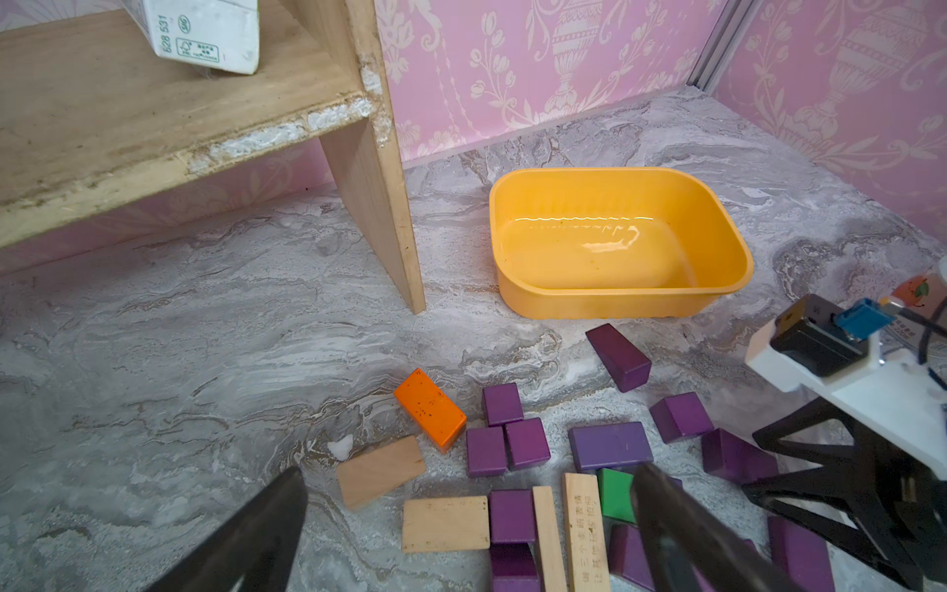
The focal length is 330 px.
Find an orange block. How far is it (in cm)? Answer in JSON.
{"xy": [439, 416], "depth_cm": 26.8}
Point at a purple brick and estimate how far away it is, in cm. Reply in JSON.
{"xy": [626, 362], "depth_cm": 30.3}
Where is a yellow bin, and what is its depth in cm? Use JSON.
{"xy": [613, 243], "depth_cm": 40.4}
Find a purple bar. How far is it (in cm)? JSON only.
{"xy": [682, 420], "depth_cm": 26.8}
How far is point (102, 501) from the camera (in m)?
0.259
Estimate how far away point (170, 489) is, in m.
0.264
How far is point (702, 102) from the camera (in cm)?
58.8
